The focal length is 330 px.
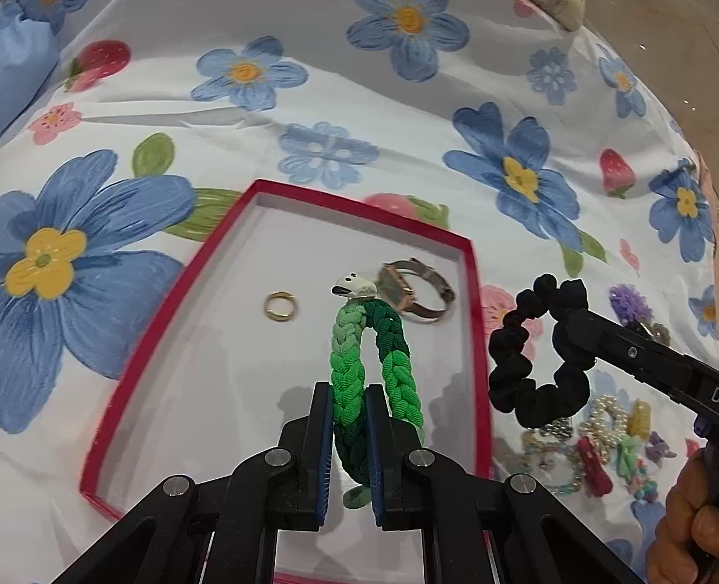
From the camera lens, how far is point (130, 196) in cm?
23.8

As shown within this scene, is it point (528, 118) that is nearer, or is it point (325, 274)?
point (325, 274)

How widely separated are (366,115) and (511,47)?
10.95 inches

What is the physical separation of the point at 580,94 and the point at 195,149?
2.048 feet

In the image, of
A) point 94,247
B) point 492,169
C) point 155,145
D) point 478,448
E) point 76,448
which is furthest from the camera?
point 492,169

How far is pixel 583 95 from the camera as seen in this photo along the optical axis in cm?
42.6

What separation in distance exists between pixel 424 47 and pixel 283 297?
0.392 m

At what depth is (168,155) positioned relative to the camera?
281 mm

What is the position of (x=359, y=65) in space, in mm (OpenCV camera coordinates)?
(3, -305, 372)

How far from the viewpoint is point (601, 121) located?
453 mm

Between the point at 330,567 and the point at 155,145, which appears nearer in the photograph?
the point at 330,567

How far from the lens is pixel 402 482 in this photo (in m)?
0.072

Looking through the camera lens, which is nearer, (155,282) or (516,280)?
(155,282)

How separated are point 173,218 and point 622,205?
2.539 ft

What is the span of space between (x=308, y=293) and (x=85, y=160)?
0.944ft

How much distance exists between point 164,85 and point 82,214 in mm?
219

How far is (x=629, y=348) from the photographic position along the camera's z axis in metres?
0.118

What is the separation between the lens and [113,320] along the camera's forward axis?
0.573ft

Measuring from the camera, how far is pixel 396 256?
0.293 metres

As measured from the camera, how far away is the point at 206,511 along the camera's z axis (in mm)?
59

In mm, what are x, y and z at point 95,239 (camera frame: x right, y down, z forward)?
(-212, -46, 204)

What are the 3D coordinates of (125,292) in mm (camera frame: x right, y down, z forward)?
(-161, -2, 189)

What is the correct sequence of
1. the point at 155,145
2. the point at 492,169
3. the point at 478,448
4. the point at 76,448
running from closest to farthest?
the point at 76,448 → the point at 478,448 → the point at 155,145 → the point at 492,169
